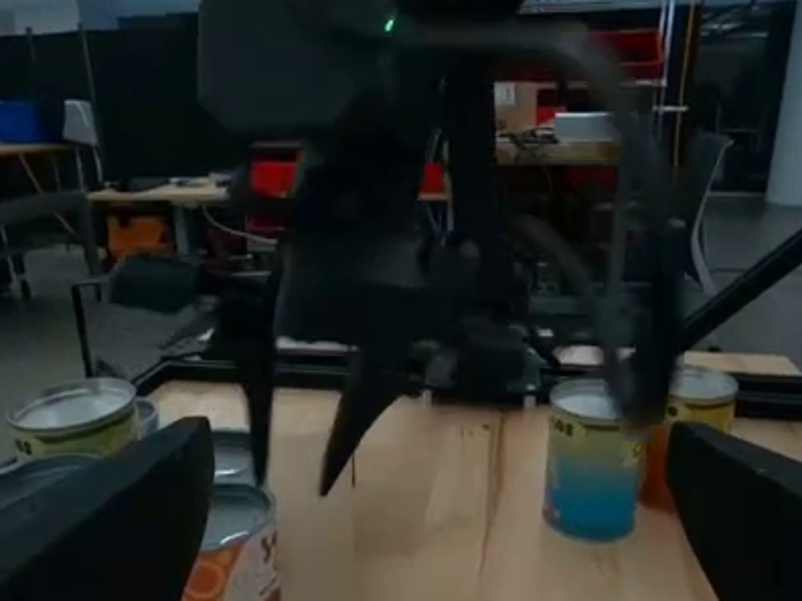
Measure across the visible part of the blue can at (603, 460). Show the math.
Actual size ≈ 6.3 cm
Endpoints: (547, 456), (640, 463)
Size in pixels = √((640 − 547)² + (463 − 456)²) = 93 px
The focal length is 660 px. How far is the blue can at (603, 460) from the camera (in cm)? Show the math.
Depth = focal length × actual size ÷ size in pixels = 660 × 6.3 ÷ 93 = 44.7 cm
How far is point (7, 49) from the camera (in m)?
4.525
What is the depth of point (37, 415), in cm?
35.9
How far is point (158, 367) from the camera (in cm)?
76.6
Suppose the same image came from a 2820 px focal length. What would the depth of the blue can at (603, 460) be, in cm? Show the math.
Depth = focal length × actual size ÷ size in pixels = 2820 × 6.3 ÷ 93 = 191.0 cm
